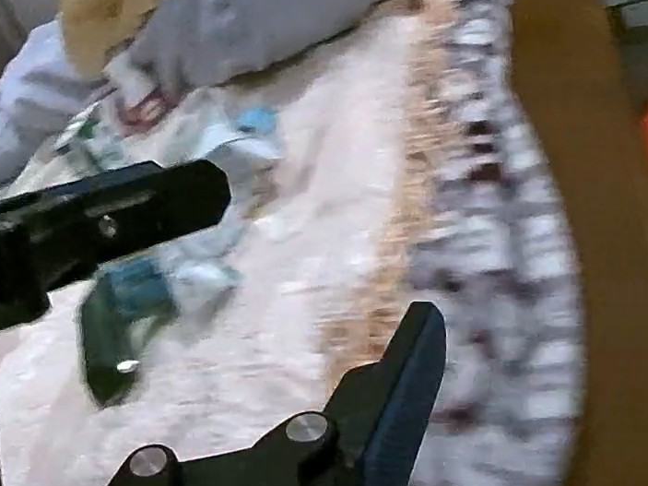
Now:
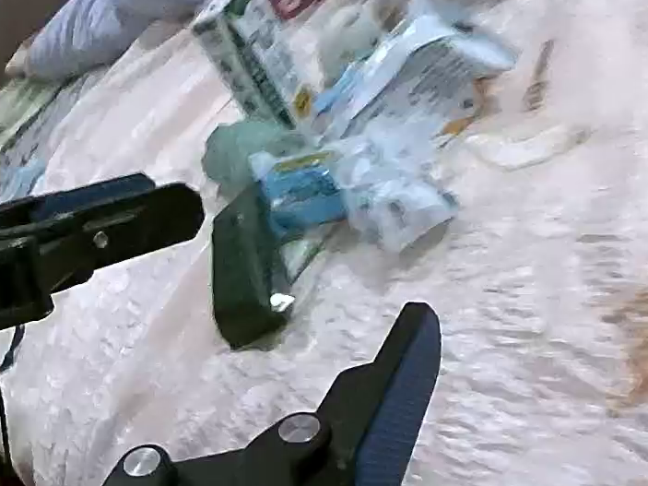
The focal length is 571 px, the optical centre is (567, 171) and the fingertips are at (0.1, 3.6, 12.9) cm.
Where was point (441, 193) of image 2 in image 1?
[222, 267]
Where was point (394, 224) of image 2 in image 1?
[188, 295]
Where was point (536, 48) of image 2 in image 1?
[309, 136]
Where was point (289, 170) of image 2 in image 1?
[127, 261]
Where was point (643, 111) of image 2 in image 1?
[366, 181]
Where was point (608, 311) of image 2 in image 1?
[316, 345]
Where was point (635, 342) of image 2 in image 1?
[328, 366]
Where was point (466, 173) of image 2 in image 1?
[251, 249]
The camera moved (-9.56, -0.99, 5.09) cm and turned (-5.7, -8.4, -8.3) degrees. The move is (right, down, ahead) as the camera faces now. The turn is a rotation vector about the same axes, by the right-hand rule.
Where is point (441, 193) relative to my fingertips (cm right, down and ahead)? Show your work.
Match in image 1: (222, 267)
Lens distortion: too large to triangulate
Depth by eye ≈ 24.4 cm
Right of the camera = (x − centre x) × depth ÷ focal length = (441 − 567) × 24.4 ÷ 571 = -5.4 cm
Down from the camera = (y − centre y) × depth ÷ focal length = (193 − 171) × 24.4 ÷ 571 = 0.9 cm
Offset = (right, down, depth) − fingertips = (-5.4, 0.9, 24.4) − (0.1, 3.6, 12.9) = (-5.5, -2.7, 11.5) cm
Would the fingertips close on that exact spot? no
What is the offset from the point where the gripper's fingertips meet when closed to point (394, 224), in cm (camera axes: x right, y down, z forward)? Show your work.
Match in image 1: (188, 295)
Lens distortion: too large to triangulate
Depth by eye ≈ 22.6 cm
Right of the camera ≈ -7.1 cm
Down from the camera ≈ 2.2 cm
Offset = (right, down, depth) − fingertips = (-7.1, 2.2, 22.6) − (0.1, 3.6, 12.9) = (-7.2, -1.4, 9.7) cm
Would the fingertips close on that exact spot? no
